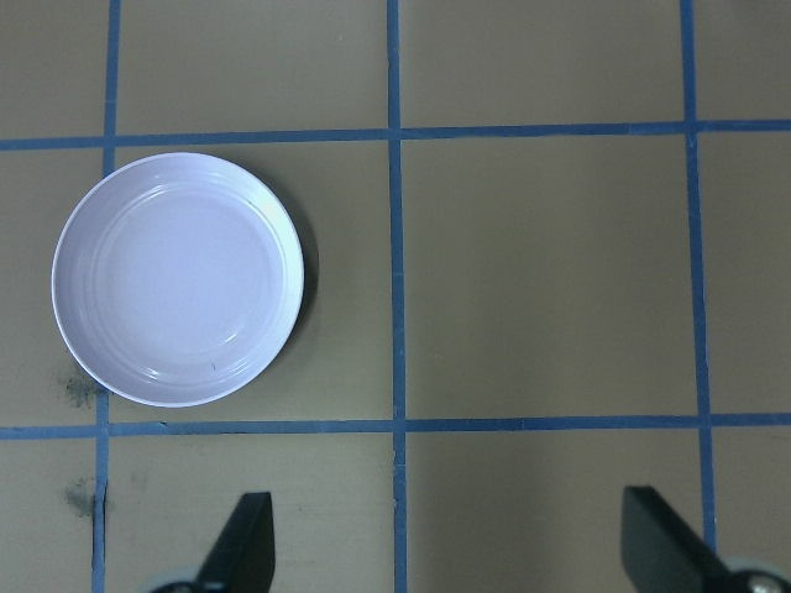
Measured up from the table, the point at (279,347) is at 2 centimeters.
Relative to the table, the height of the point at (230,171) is 2 centimeters.
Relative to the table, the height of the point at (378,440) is 0 centimeters.
